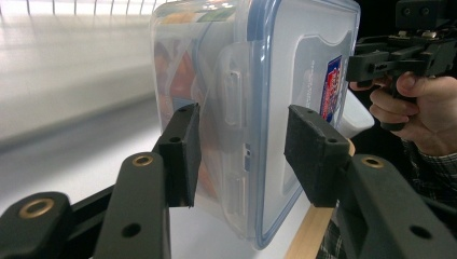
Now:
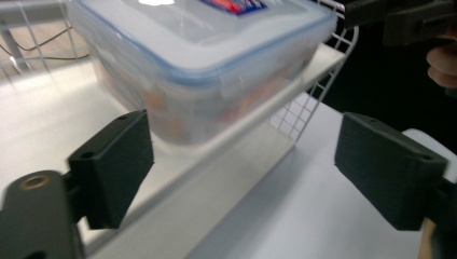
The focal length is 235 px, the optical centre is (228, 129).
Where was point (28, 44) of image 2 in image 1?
out of view
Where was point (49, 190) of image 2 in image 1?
on the gripper
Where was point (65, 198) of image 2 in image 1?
on the gripper
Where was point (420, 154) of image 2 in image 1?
on the gripper
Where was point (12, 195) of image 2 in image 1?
on the gripper
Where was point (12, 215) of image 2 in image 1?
on the gripper
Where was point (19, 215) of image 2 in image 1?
on the gripper
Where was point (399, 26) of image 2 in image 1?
moved
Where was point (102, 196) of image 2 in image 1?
on the gripper
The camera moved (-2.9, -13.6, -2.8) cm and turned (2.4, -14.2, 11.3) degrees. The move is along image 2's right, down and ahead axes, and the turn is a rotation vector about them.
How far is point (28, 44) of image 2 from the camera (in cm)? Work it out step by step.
In image 1: out of view, so can't triangulate
Depth ≈ 154.1 cm
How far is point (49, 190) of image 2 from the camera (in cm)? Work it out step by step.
In image 1: it moves with the camera, so can't triangulate
Depth ≈ 6.2 cm
